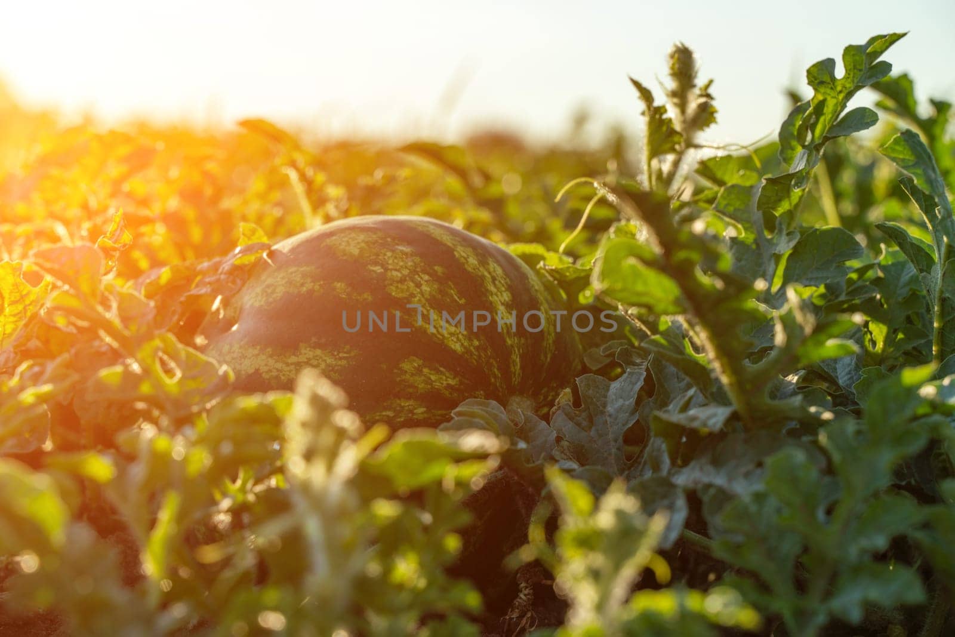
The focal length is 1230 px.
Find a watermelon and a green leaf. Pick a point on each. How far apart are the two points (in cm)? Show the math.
Watermelon: at (396, 319), depth ≈ 96.5 cm
Green leaf: at (601, 417), depth ≈ 90.7 cm
Gap across the image ≈ 17.0 cm
Depth gap = 96.5 - 90.7 = 5.8 cm
Distance = √(gap across the image² + depth gap²) = √(17.0² + 5.8²) = 18.0 cm
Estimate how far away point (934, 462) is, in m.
0.889
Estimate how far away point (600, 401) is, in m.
0.917
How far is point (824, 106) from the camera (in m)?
0.980
